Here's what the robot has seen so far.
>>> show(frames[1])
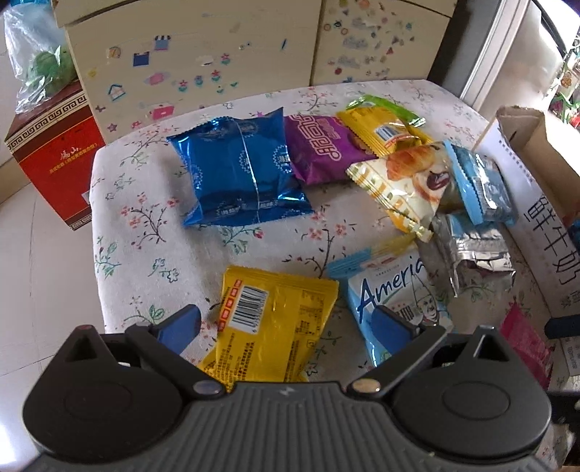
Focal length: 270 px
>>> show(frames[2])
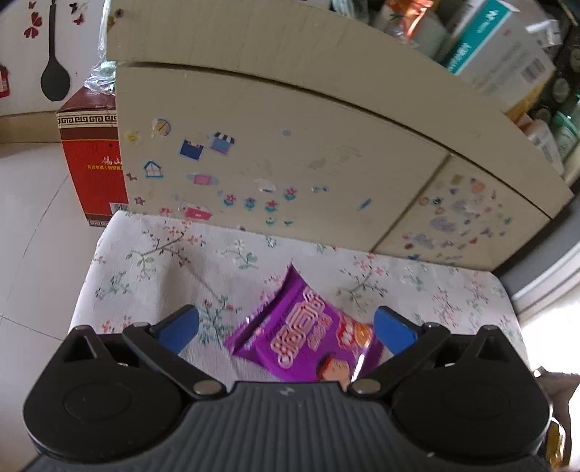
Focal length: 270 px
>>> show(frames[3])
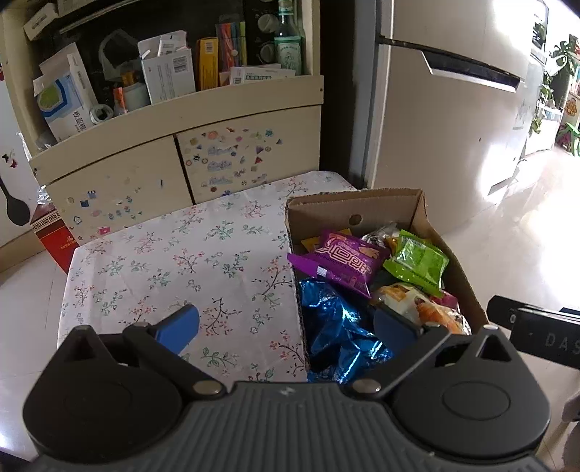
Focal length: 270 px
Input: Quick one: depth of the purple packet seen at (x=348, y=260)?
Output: 0.272 m
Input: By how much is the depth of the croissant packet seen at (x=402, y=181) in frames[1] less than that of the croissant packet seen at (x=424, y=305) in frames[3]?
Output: 0.035 m
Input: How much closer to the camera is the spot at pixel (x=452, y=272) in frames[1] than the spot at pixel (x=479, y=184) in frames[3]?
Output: 0.523 m
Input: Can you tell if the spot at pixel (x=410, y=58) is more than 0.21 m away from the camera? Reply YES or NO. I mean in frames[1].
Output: YES
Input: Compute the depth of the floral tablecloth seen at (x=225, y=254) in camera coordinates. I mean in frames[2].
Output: 0.248 m
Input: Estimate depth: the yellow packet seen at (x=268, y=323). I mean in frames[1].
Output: 0.140 m
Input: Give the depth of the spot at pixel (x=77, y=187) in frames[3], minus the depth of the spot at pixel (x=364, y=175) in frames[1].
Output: 0.162 m
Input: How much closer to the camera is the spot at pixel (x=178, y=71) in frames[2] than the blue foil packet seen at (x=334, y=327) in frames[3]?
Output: 0.084 m
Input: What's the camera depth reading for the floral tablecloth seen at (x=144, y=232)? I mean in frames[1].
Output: 0.185 m
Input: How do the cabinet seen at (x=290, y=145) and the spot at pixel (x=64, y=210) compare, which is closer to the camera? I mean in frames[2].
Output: the cabinet seen at (x=290, y=145)
